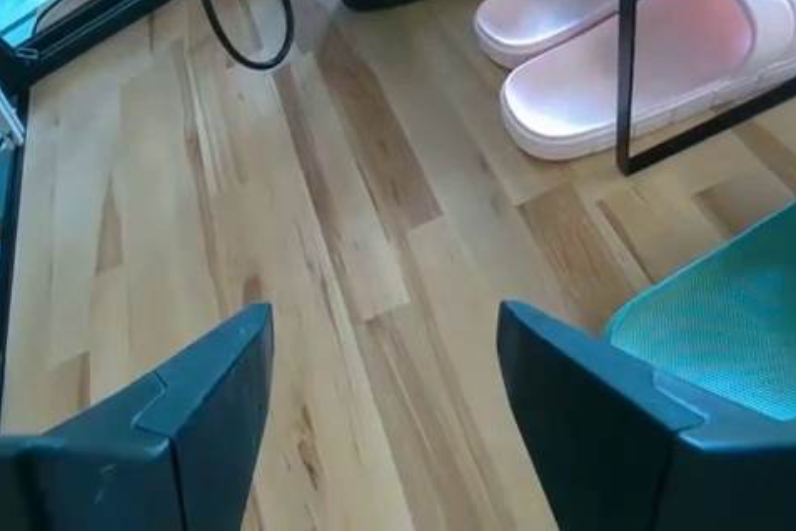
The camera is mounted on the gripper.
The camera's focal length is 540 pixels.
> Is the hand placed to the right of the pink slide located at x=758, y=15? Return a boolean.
False
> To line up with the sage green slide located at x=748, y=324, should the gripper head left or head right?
Right
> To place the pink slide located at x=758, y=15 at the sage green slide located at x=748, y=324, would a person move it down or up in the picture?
Down
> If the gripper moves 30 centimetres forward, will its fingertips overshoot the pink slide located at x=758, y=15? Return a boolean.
True
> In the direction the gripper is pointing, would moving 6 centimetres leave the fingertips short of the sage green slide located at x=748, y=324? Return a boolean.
True
